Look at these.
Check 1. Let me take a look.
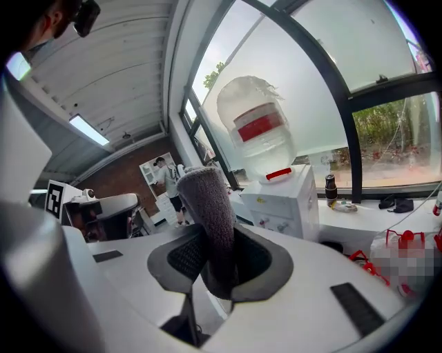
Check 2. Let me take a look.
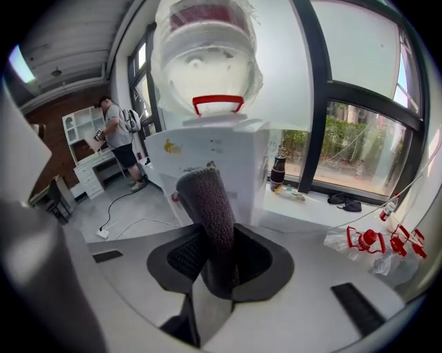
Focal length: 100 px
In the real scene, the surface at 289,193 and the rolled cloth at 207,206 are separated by 0.716 metres, point to point.
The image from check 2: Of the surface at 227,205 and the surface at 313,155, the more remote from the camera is the surface at 313,155.
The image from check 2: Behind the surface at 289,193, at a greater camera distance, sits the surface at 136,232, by 0.221 metres.
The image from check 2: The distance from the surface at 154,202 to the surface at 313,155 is 1.677 metres.
